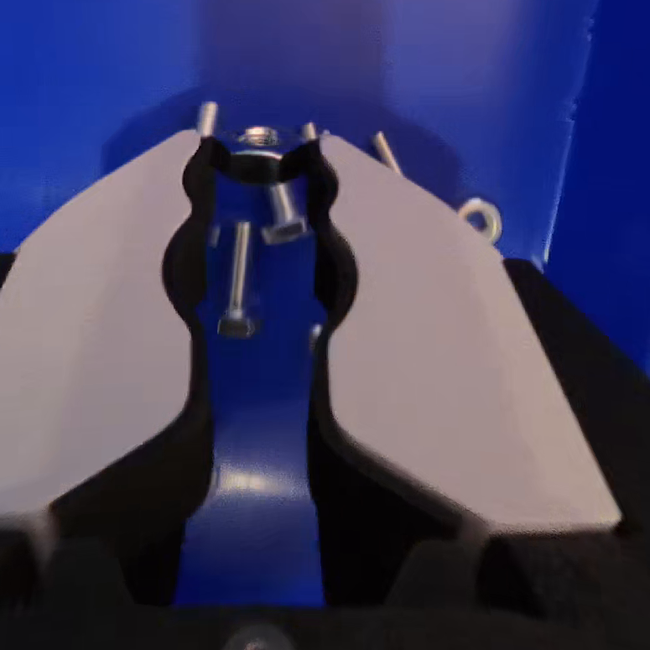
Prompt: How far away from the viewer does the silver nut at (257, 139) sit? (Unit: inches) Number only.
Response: 5.1

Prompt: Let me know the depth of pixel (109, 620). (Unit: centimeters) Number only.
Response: 5.5

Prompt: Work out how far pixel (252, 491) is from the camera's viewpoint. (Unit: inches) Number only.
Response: 8.5

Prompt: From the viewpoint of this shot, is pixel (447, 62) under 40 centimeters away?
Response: yes

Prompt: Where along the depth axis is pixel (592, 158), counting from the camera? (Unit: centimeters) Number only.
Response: 17.7

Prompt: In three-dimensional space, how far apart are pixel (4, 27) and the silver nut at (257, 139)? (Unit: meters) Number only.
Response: 0.091

